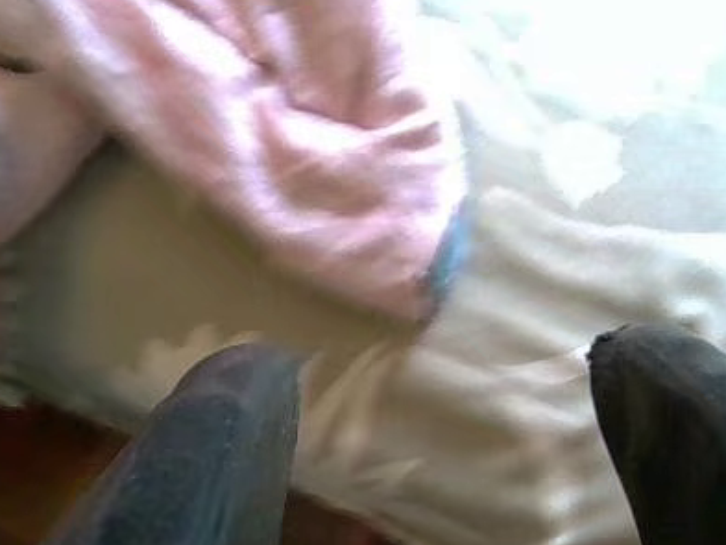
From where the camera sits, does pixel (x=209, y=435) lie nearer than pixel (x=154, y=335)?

yes

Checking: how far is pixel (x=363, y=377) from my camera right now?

approximately 0.291 m

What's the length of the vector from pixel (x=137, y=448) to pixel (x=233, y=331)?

approximately 0.222 m

